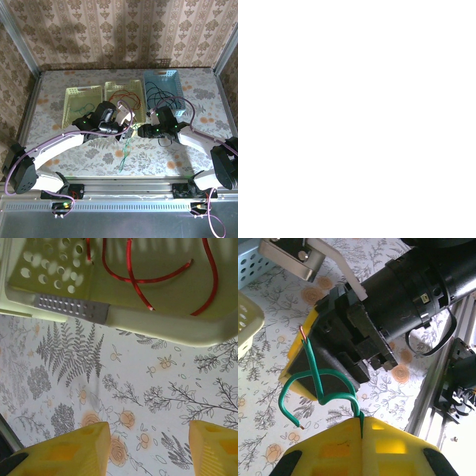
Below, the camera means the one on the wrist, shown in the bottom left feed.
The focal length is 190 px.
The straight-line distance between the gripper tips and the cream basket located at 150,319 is 0.05 m.
